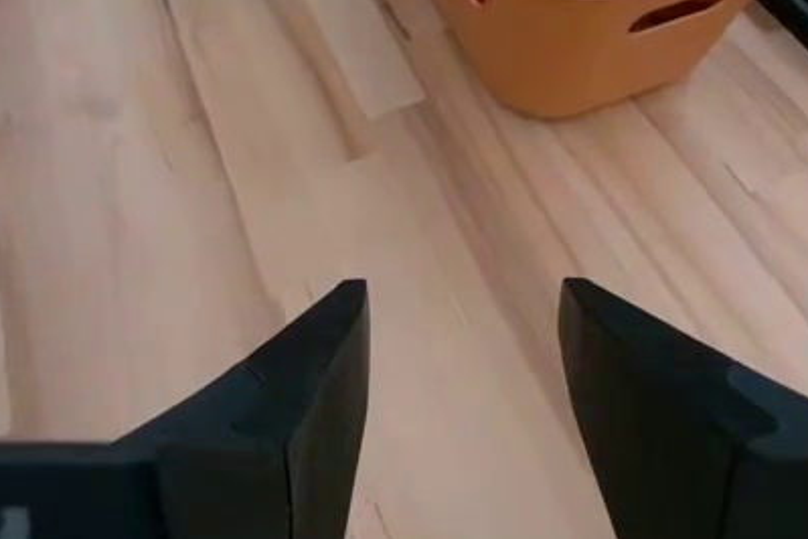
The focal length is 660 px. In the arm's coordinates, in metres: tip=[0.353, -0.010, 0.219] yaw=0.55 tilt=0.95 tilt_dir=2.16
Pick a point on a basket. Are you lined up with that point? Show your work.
Basket: at (598, 15)
Going straight down, the gripper lands at: (457, 506)
Gap right in the picture ≈ 0.072 m
Gap up in the picture ≈ 0.198 m
Picture right, in the arm's axes = (cos(yaw), sin(yaw)) = (cos(0.55), sin(0.55)) = (0.853, 0.523)
Picture up, in the arm's axes = (-sin(yaw), cos(yaw)) = (-0.523, 0.853)
Move = gap right * picture right + gap up * picture up = 0.072 * (0.853, 0.523) + 0.198 * (-0.523, 0.853) = (-0.042, 0.207) m
Target = tip + move = (0.353, -0.010) + (-0.042, 0.207) = (0.311, 0.197) m
Distance to move = sqrt((-0.042)^2 + 0.207^2) = 0.211 m
Lined up (within 0.02 m)? 0.211 >= 0.02, so no
